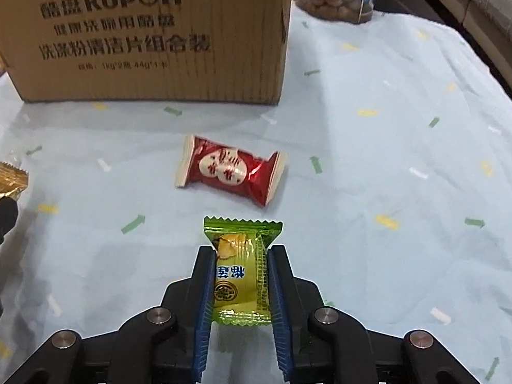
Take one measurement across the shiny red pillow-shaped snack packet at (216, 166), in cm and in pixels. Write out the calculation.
Real span ≈ 6.1 cm
Edge pixels: (182, 158), (279, 181)
Span in the image = sqrt((279 - 182)^2 + (181 - 158)^2) = 100 px
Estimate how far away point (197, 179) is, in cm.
18.3
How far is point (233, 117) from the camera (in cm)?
22.3
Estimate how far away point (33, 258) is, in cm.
15.4
